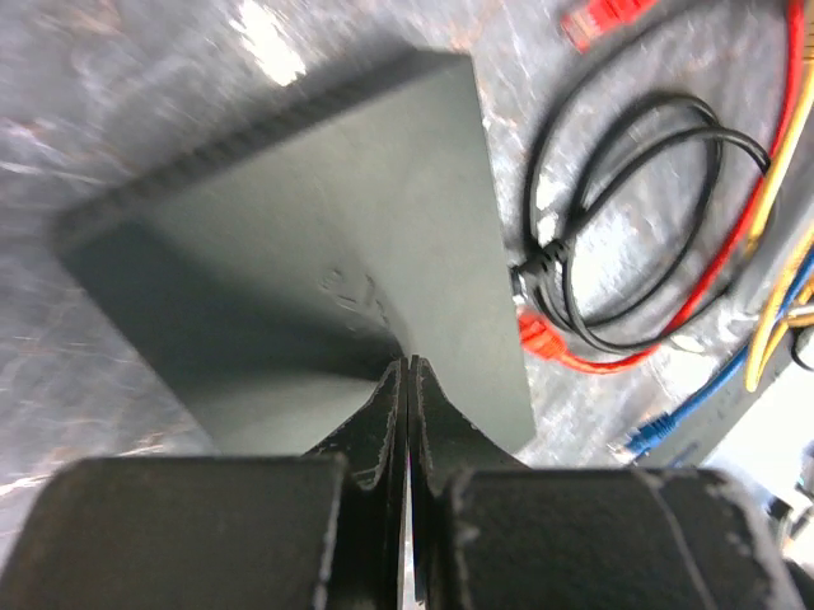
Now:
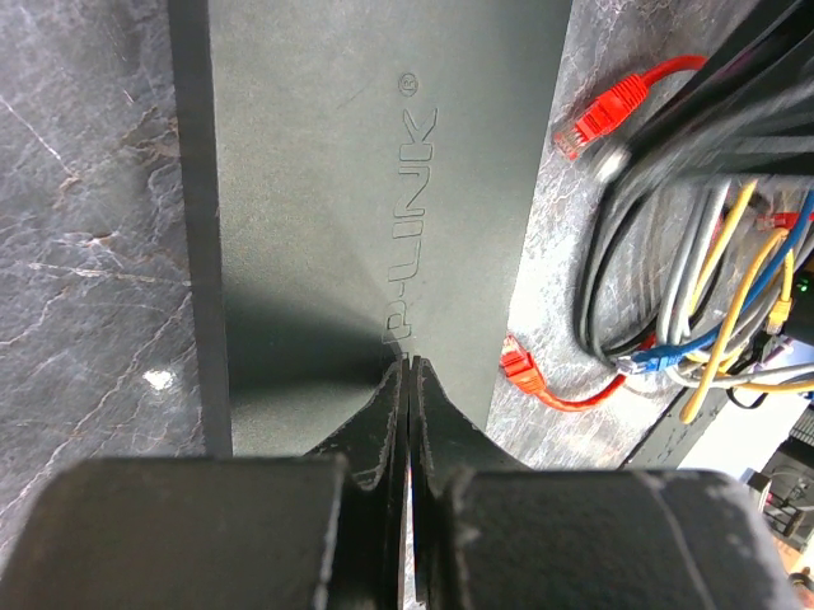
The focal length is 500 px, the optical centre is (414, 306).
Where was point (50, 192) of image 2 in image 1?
out of view
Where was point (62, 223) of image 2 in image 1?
out of view
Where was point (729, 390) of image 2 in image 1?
[793, 351]
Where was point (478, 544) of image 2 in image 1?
on the gripper
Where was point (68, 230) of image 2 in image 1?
out of view
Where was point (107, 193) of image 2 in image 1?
[30, 74]
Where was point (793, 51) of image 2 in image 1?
out of view
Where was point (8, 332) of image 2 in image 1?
out of view
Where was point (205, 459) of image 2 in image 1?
on the gripper
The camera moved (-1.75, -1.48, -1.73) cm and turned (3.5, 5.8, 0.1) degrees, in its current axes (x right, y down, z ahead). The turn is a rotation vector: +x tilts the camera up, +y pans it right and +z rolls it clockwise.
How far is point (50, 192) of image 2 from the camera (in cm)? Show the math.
In image 1: out of view, so can't triangulate
Depth ≈ 10.3 cm
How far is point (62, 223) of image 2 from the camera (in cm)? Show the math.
In image 1: out of view, so can't triangulate
Depth ≈ 10.6 cm
